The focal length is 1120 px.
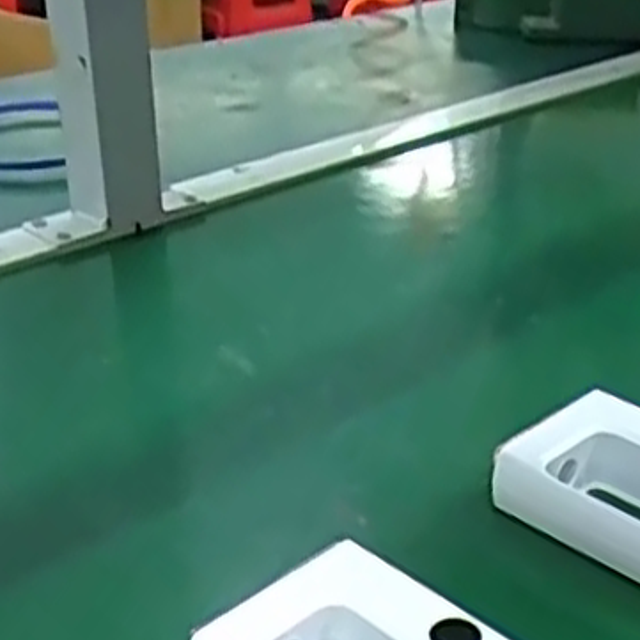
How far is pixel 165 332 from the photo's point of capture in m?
0.644

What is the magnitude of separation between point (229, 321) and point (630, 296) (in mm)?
465

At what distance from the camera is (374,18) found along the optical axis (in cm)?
100.0

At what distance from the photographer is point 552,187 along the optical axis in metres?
0.973

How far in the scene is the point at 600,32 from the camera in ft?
3.050

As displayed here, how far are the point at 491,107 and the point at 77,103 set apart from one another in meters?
0.478

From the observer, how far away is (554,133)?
3.140 ft

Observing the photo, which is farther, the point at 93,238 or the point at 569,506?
the point at 93,238

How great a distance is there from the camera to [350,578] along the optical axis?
0.330m

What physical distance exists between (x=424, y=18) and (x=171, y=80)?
0.290m

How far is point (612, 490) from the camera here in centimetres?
40.5

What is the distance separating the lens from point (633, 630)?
0.371 m

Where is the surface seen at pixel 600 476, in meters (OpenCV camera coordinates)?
(0.103, 0.057, 0.407)

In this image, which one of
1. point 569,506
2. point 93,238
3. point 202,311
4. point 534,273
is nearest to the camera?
point 569,506

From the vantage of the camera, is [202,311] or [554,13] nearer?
[202,311]

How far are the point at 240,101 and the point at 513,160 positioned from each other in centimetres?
29.4

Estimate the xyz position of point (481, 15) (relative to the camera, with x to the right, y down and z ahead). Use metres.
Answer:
(0.140, -0.265, 0.964)

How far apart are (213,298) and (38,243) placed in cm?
12.3

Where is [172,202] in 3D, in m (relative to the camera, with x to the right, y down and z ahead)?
(-0.081, -0.065, 0.627)

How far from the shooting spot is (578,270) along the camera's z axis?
1.000 meters

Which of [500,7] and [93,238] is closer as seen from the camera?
[93,238]

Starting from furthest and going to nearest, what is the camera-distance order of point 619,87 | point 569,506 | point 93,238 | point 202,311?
point 619,87
point 202,311
point 93,238
point 569,506

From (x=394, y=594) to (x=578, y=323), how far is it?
72.7 centimetres
